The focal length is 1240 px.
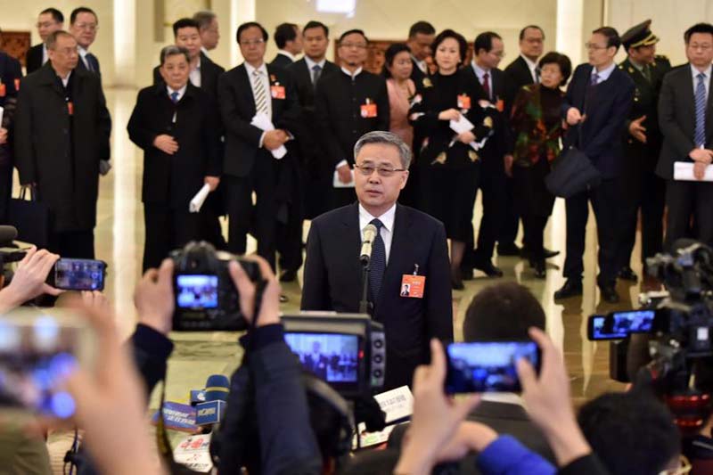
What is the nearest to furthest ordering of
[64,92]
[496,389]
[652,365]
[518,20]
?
[496,389], [652,365], [64,92], [518,20]

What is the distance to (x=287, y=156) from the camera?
8617mm

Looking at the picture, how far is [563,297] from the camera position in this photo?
27.9 feet

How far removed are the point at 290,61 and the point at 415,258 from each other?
5833 millimetres

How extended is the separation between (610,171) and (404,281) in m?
4.16

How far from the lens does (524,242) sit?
10086mm

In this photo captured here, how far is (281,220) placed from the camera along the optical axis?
8.65 m

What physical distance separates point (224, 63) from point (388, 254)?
1353cm

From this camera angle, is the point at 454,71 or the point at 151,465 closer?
the point at 151,465

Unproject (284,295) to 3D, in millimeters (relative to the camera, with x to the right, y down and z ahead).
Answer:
(-498, 402, 8578)

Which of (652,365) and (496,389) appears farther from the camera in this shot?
(652,365)

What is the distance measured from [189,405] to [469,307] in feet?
7.07

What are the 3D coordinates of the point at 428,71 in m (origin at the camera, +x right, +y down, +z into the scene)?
(0.55, -1.27, 9.46)

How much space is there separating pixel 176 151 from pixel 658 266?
5.56 m

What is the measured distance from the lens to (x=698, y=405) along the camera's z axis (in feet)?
9.64

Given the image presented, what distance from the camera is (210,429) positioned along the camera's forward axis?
4449mm

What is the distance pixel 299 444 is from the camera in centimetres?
228

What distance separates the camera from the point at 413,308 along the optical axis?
463cm

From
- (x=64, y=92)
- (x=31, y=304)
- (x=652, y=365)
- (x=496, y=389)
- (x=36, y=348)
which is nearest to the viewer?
(x=36, y=348)

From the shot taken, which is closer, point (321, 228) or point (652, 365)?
point (652, 365)

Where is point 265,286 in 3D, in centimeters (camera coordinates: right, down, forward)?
(-18, 9, 239)

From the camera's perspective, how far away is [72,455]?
387 cm

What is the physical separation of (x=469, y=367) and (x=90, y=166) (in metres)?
6.31
